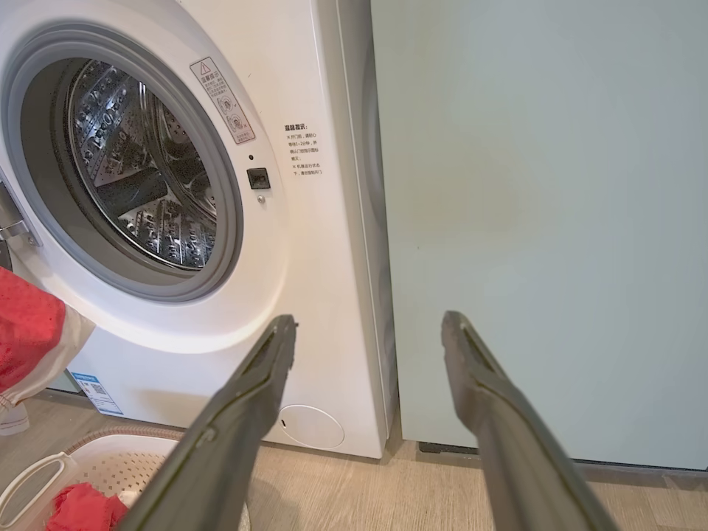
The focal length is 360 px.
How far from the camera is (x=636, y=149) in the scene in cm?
28.2

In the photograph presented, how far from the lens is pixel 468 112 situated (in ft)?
0.971

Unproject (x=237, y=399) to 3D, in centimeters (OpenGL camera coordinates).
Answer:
(-2.3, -2.7, -7.2)

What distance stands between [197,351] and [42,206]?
0.290 metres

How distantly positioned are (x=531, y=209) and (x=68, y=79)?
569 mm

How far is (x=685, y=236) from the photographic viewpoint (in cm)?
30.5

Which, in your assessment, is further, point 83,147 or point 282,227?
point 83,147

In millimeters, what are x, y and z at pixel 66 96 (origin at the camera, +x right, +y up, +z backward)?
(-382, 224, -468)

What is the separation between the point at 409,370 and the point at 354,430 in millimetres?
162

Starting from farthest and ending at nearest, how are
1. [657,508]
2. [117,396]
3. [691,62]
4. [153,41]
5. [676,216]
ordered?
[117,396], [657,508], [153,41], [676,216], [691,62]

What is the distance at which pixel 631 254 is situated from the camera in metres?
0.323

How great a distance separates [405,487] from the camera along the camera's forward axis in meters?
0.553

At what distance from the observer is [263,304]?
47.1 cm

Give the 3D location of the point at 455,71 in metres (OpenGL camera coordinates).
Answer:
(0.081, 0.156, -0.283)

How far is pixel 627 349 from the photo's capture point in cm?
37.3

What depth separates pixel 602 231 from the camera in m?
0.319

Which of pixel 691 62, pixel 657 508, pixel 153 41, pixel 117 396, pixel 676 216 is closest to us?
pixel 691 62

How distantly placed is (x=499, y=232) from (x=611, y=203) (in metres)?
0.097

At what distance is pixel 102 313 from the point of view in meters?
0.567

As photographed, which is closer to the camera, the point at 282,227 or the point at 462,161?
the point at 462,161

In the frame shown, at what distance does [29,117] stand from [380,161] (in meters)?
0.444

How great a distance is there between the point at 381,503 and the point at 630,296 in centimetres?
44.9
